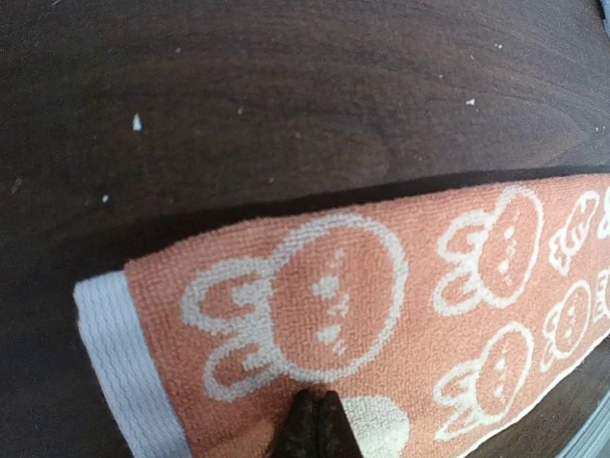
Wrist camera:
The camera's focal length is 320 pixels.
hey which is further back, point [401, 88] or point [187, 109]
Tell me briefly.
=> I'd go with point [401, 88].
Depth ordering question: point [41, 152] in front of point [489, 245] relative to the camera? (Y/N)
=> Y.
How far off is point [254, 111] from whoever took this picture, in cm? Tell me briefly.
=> About 8.6 cm.
